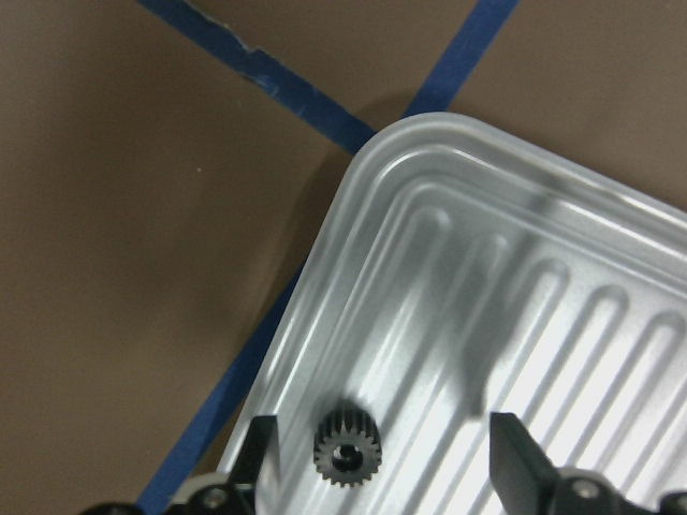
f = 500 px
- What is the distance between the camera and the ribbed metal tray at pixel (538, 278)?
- About 0.155 m from the camera.
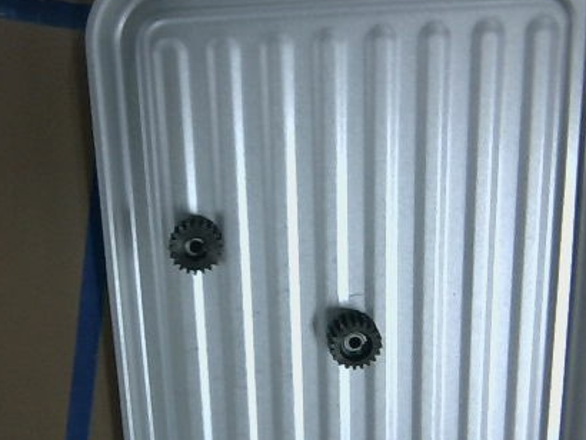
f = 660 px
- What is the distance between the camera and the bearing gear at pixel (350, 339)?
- About 0.275 m from the camera.
